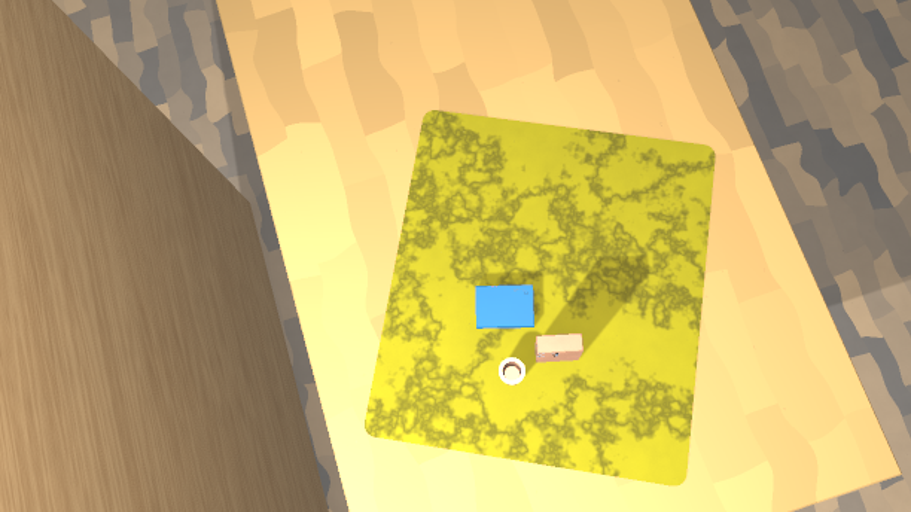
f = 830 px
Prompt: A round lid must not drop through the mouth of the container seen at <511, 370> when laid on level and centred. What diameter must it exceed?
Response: ~2 cm.

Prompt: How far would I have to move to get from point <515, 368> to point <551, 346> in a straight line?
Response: ~9 cm.

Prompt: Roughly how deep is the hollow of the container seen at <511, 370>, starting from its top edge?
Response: ~3 cm.

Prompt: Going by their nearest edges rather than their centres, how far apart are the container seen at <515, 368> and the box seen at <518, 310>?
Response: ~4 cm.

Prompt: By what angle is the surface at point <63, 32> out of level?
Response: ~90 degrees.

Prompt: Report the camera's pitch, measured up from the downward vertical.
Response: ~15 degrees.

